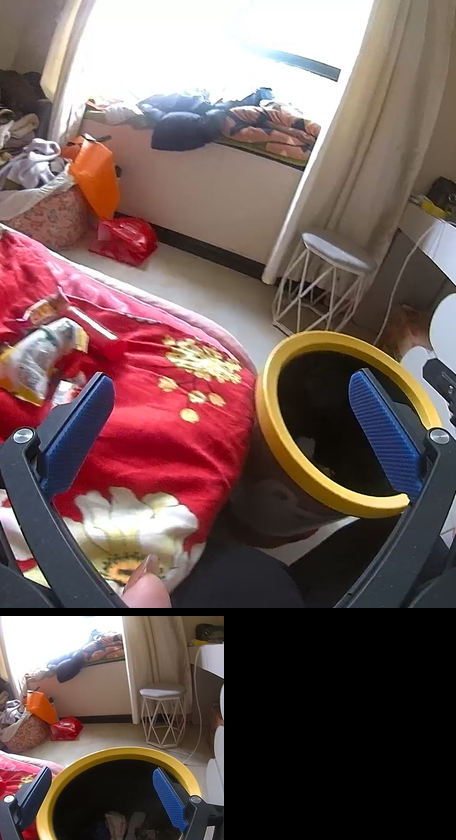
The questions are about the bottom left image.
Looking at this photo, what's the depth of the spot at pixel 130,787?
It's about 33.6 centimeters away.
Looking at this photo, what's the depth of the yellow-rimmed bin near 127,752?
It's about 31.2 centimeters away.
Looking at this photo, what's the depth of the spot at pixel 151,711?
It's about 107.7 centimeters away.
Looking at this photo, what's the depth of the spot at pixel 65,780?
It's about 26.9 centimeters away.
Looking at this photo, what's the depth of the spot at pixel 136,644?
It's about 97.2 centimeters away.
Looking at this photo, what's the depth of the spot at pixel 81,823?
It's about 29.3 centimeters away.
